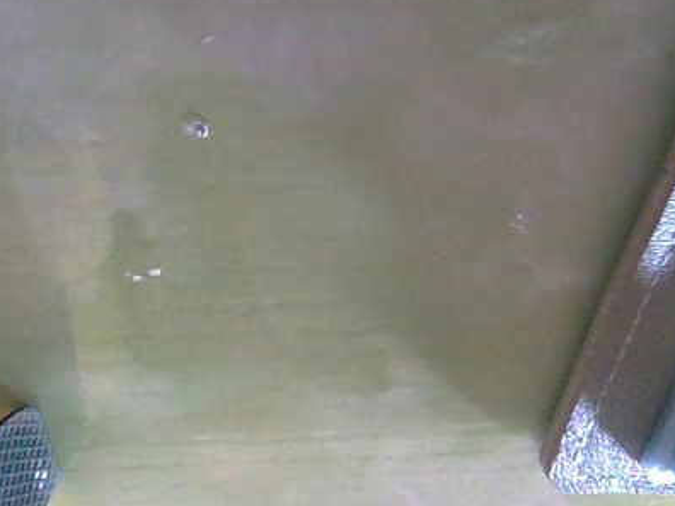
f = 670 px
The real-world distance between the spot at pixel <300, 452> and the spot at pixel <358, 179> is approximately 43 mm.
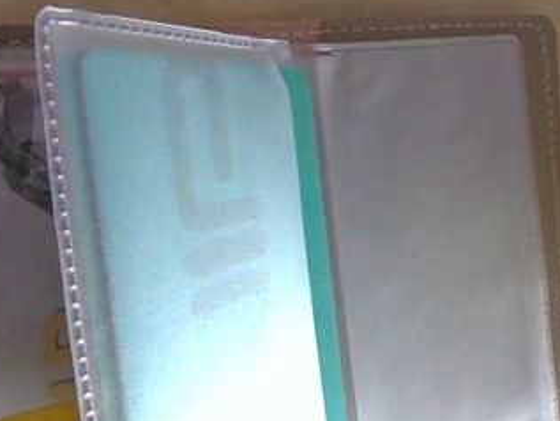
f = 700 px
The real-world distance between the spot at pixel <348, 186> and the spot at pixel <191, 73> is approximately 48 mm.
